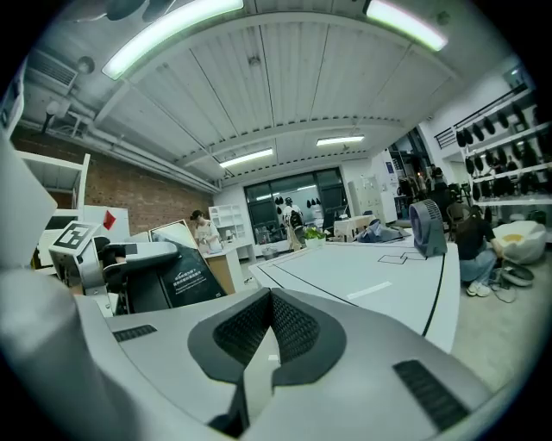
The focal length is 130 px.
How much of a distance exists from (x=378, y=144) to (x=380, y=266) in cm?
518.5

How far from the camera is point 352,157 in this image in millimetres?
3983

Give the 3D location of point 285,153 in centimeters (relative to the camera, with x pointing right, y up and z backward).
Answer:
(37.7, 210.2, -352.3)

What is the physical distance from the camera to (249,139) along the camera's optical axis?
7.658 ft

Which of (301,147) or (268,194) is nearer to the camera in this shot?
(301,147)

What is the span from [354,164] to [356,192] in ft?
4.43

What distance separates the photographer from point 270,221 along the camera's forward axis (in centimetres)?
458.8

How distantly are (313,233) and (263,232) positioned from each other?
3819mm

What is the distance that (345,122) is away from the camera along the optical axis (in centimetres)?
215.7

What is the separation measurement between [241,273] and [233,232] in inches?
77.96

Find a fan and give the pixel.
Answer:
(429,226)

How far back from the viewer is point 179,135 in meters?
1.80

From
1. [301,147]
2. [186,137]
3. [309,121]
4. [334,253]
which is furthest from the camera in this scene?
[301,147]

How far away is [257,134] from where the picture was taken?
7.602 feet

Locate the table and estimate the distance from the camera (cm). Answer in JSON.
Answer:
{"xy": [379, 276], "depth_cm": 31.4}

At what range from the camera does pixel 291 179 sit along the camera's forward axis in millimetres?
4561

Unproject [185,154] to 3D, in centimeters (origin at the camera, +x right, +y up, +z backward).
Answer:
(-193.7, 159.5, -240.6)

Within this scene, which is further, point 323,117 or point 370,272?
point 323,117

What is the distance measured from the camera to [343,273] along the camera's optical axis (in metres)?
0.41
